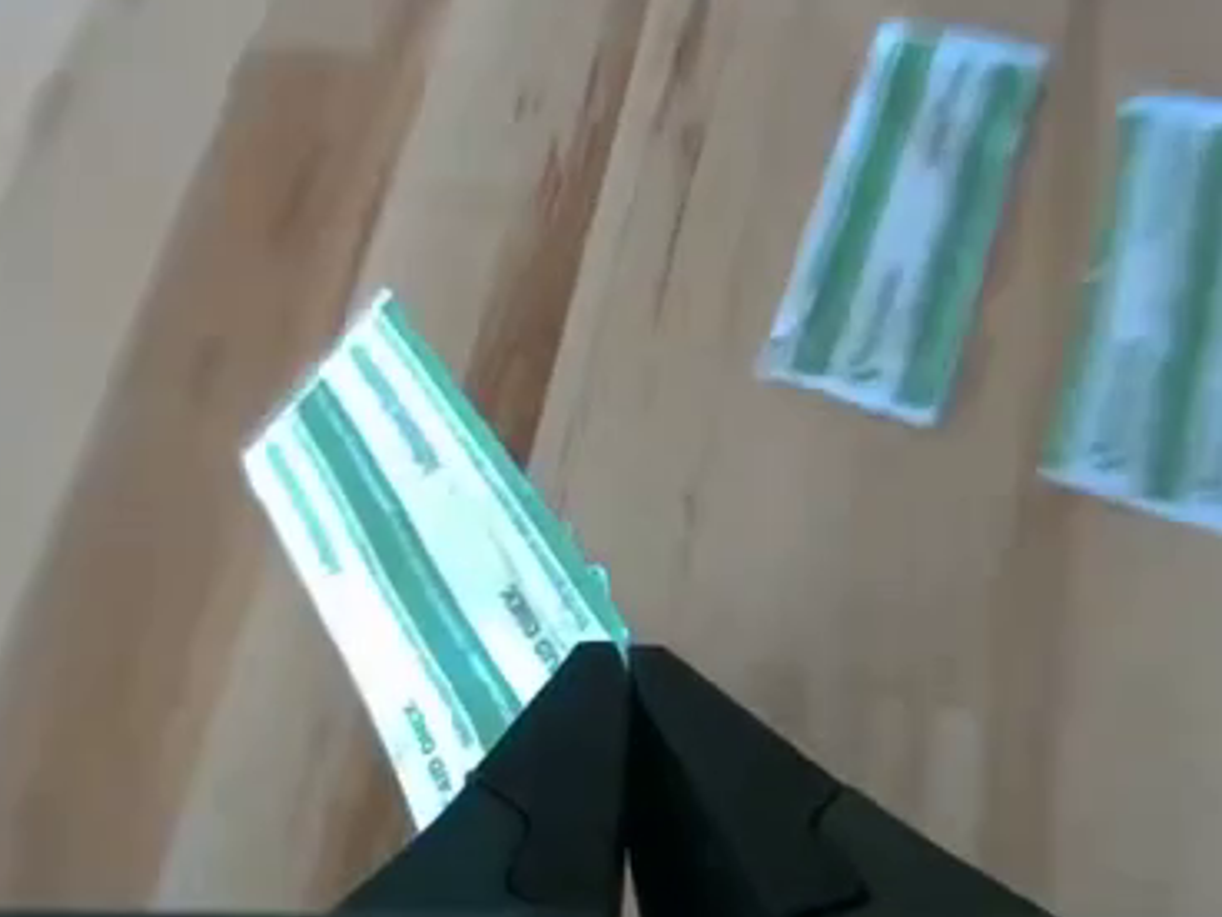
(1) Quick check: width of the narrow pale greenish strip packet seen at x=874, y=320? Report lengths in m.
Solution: 0.035 m.
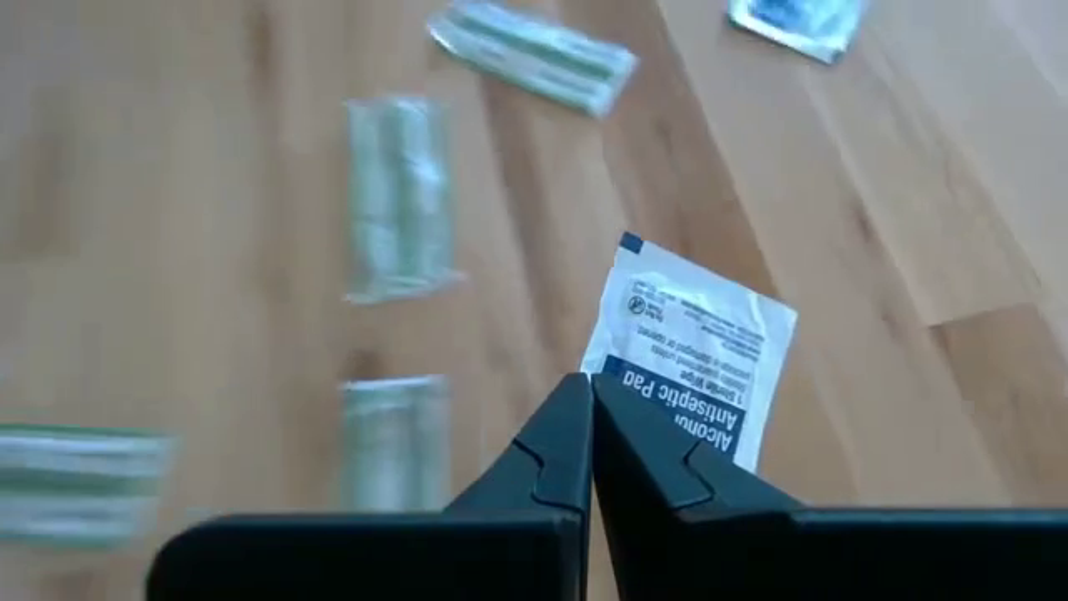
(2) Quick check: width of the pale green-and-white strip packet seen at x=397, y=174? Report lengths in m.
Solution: 0.043 m.
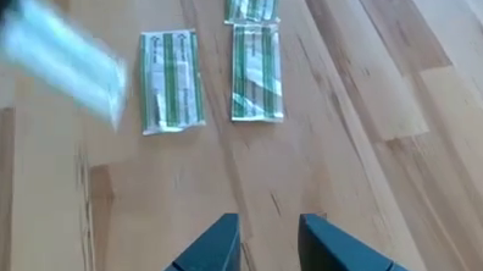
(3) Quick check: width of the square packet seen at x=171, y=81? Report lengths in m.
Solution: 0.040 m.
